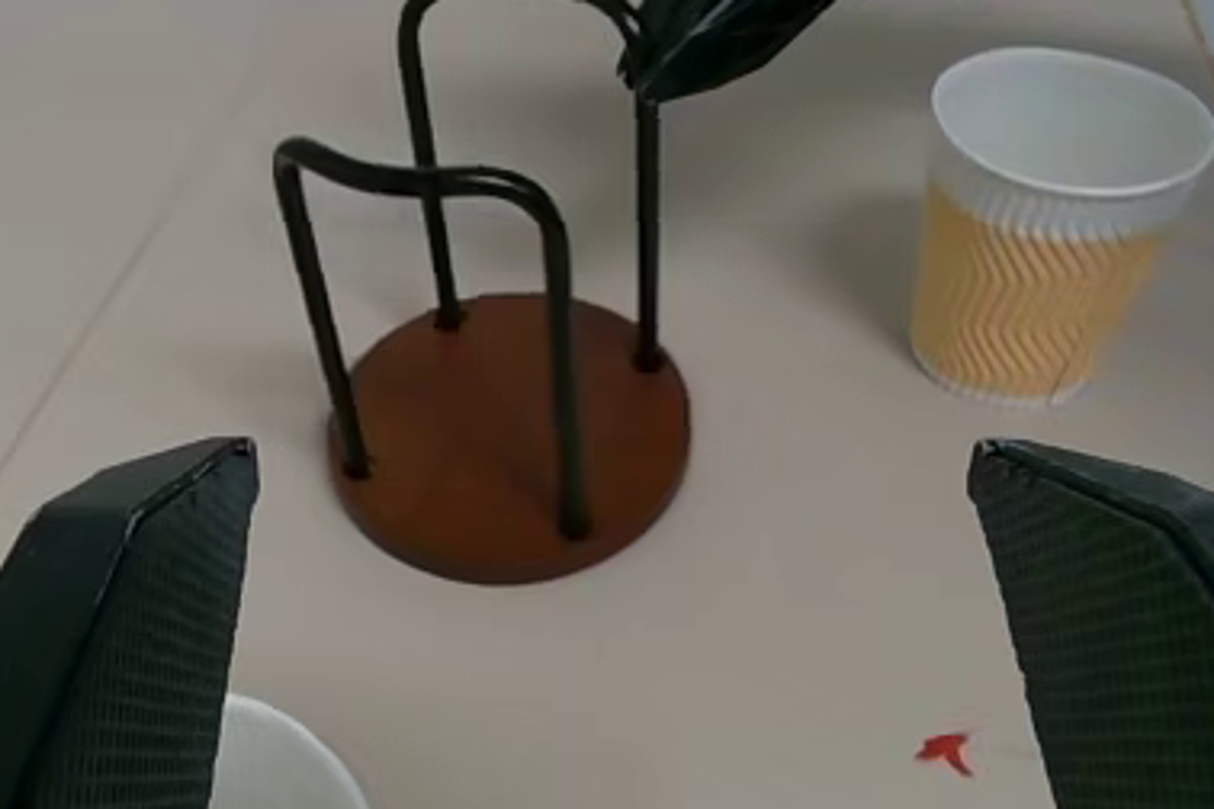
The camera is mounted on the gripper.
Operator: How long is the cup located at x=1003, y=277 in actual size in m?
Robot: 0.100 m
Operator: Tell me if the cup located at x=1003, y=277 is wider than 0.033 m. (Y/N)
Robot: Y
